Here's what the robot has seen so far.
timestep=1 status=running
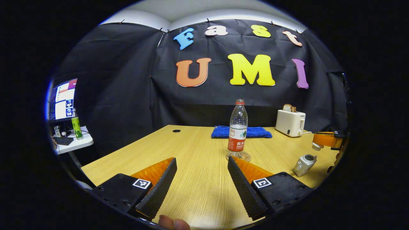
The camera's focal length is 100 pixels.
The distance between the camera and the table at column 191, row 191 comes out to 16.1 centimeters.
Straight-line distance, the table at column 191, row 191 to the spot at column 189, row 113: 62.8 centimeters.
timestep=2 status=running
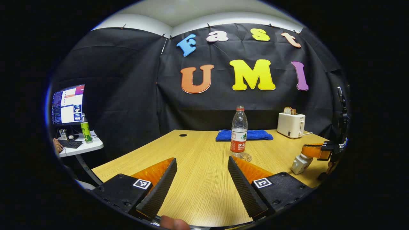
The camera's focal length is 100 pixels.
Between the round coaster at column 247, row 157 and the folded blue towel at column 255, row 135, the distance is 24.8 centimeters.
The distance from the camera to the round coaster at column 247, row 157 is 33.0 centimeters.
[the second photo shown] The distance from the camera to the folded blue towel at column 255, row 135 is 52.9 centimeters.
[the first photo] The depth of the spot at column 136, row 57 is 57.9 centimeters.
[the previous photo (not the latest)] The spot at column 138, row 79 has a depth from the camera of 65.1 centimeters.
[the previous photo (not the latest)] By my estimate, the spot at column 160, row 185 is 7.0 centimeters from the camera.
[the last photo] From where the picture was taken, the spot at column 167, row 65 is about 81.7 centimeters away.
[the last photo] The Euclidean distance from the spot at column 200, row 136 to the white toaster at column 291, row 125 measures 56.4 centimeters.
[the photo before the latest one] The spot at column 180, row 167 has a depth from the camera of 25.2 centimeters.
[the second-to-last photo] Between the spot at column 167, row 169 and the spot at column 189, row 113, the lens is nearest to the spot at column 167, row 169.
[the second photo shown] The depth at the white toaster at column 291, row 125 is 42.8 centimeters.
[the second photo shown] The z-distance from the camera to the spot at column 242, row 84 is 64.9 centimeters.
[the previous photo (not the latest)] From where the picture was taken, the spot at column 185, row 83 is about 71.3 centimeters away.
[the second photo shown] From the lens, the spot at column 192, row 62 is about 75.6 centimeters away.
